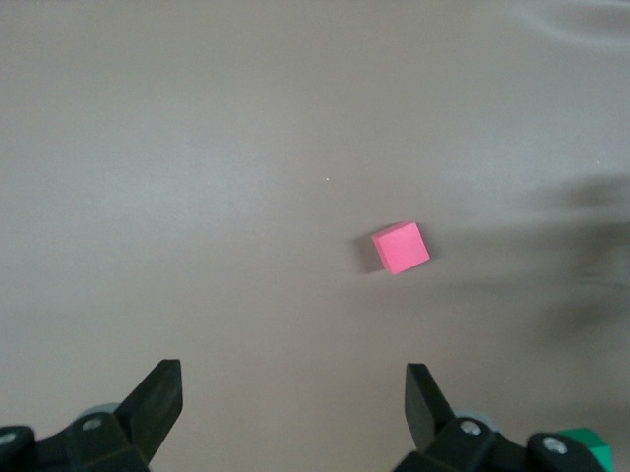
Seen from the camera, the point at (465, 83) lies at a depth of 23.4in.
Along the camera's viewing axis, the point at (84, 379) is 24.6in out.
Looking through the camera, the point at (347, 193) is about 23.8in away.
